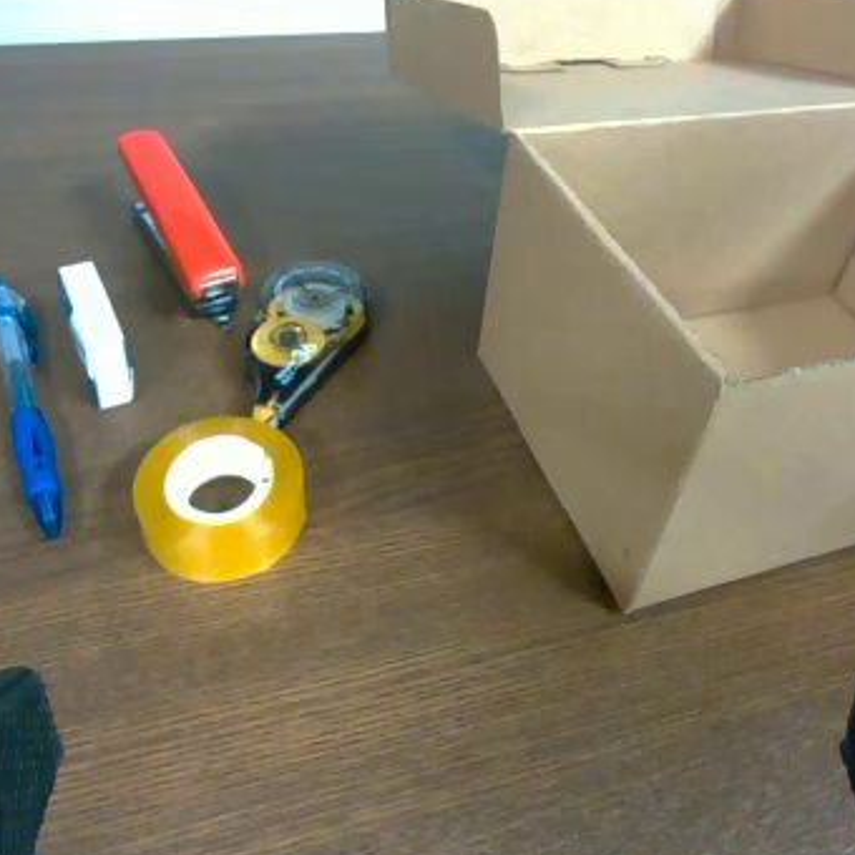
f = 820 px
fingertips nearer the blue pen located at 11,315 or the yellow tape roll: yellow tape roll
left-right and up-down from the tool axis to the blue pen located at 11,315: left: 7.0 inches, then down: 1.3 inches
